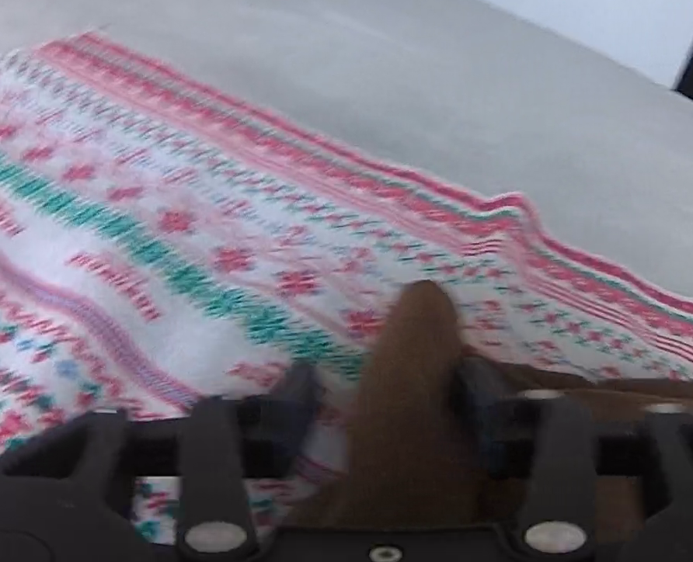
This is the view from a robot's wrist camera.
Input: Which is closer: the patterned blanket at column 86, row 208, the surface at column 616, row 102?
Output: The patterned blanket at column 86, row 208.
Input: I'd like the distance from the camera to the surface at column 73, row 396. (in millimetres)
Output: 137 mm.
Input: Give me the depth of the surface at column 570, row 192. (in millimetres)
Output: 357 mm.
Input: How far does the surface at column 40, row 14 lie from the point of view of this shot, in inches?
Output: 13.8 in.
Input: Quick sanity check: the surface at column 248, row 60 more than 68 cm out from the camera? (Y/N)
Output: N.
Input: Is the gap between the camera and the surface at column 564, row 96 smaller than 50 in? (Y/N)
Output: Y.
